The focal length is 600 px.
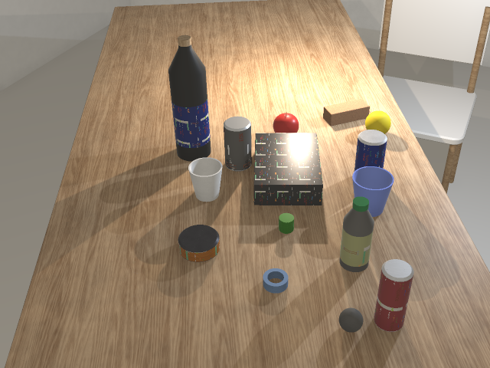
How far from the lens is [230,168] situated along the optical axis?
1.485m

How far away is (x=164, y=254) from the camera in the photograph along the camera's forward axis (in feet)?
4.110

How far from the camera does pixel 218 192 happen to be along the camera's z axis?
139.7 centimetres

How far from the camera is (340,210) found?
4.455 ft

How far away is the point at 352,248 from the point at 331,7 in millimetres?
1466

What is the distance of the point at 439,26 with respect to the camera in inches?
95.03

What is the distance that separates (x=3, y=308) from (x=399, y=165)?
1539mm

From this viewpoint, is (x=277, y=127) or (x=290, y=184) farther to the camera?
(x=277, y=127)

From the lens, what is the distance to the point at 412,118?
92.33 inches

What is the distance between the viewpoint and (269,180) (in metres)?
1.357

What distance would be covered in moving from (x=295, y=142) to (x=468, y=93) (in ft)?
4.330

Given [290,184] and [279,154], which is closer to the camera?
[290,184]

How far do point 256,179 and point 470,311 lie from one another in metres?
0.523

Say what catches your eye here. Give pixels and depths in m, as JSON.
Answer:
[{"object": "ball", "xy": [351, 320], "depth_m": 1.054}, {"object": "can", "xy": [393, 294], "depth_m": 1.020}]

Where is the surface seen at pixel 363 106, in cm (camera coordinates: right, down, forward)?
(32.4, -21.1, 165.8)

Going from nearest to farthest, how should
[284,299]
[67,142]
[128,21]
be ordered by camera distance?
[284,299] → [128,21] → [67,142]

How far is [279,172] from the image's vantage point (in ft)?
4.528

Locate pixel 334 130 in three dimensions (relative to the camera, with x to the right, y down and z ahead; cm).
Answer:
(24.3, -14.4, 163.3)
